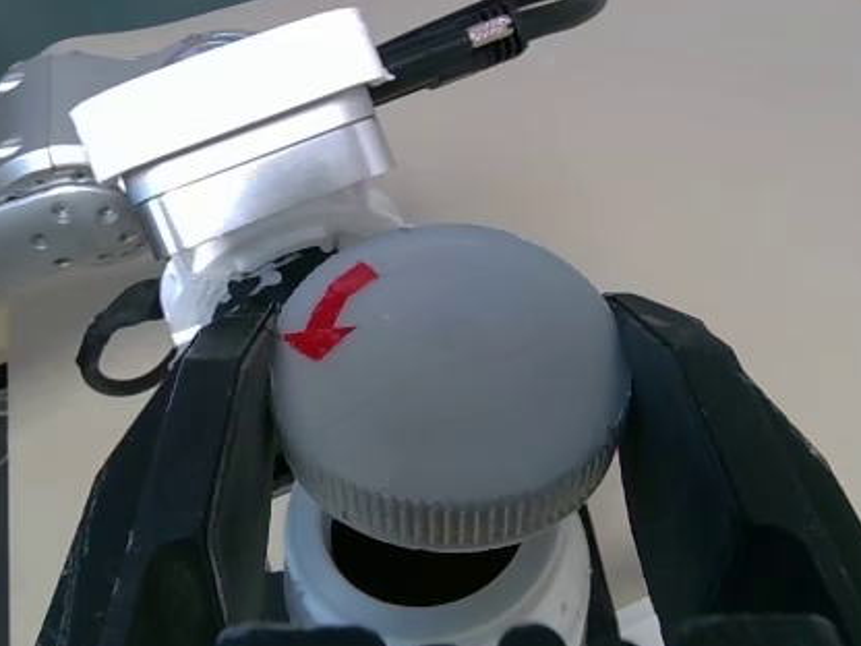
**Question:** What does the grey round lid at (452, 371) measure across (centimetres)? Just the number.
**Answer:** 4.9

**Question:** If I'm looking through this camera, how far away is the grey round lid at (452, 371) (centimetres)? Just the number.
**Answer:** 11.3

